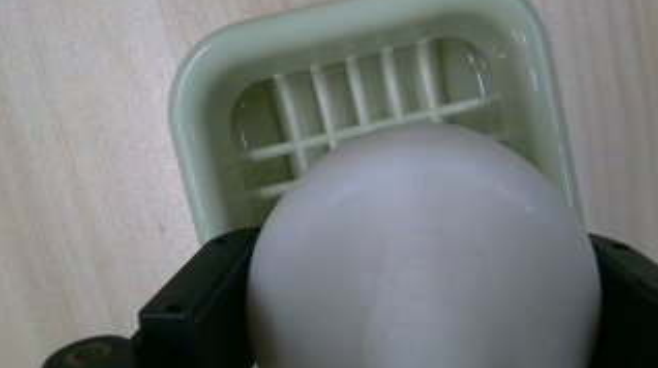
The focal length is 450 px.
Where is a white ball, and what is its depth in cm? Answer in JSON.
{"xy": [425, 288], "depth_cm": 6.9}
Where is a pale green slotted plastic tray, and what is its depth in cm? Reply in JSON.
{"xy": [419, 52], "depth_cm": 10.8}
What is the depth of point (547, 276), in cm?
7.2
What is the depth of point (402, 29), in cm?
9.7
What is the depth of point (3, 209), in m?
0.13
